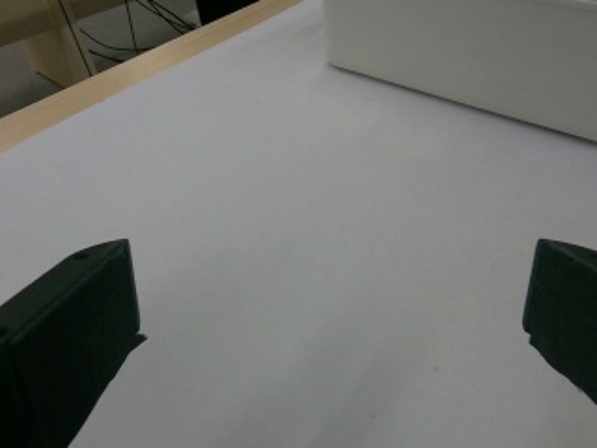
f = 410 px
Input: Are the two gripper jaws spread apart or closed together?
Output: Spread apart
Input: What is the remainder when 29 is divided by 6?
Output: The remainder is 5.
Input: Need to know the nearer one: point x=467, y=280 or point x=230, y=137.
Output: point x=467, y=280
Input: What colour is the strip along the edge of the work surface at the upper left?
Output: The strip is a light tan, wood-like colour.
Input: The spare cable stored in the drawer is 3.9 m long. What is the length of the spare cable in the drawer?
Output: The spare cable is 3.9 m long.
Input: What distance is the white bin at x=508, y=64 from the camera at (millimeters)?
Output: 304 millimeters
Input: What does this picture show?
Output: Two dark gripper jaws reach over a mostly empty white surface, with part of a pale box-like object at the top right and some cables beyond the edge.
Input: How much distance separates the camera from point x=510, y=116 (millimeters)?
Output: 330 millimeters
